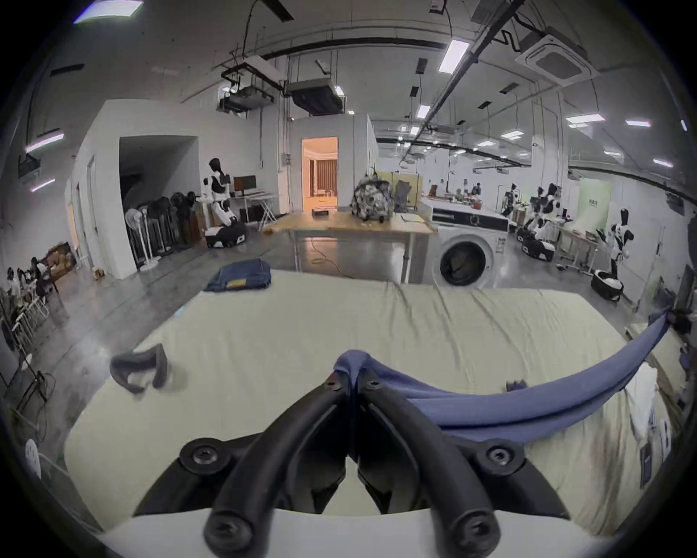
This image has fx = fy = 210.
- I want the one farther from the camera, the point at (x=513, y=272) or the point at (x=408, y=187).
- Farther: the point at (x=408, y=187)
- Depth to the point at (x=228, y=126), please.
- About 3.74m from the camera.
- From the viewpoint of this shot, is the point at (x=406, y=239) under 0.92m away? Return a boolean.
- false
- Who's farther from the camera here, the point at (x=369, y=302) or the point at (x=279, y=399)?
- It would be the point at (x=369, y=302).
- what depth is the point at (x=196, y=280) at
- I'd say 2.09m.
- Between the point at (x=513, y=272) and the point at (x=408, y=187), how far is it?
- roughly 3.79m
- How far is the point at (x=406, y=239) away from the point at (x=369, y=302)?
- Approximately 0.71m.
